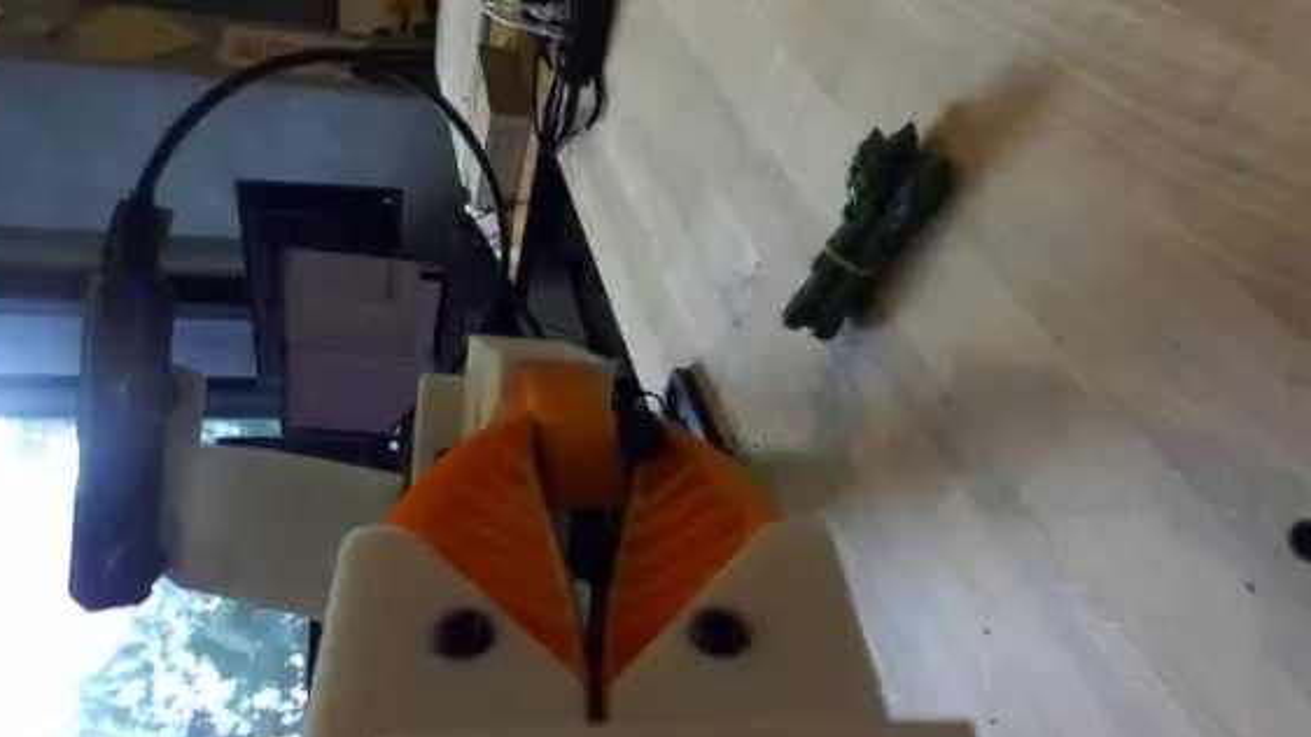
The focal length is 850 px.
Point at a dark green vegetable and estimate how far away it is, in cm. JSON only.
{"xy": [903, 176], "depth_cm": 32.4}
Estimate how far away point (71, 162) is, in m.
2.763
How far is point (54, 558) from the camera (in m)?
2.894
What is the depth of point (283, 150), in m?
2.922
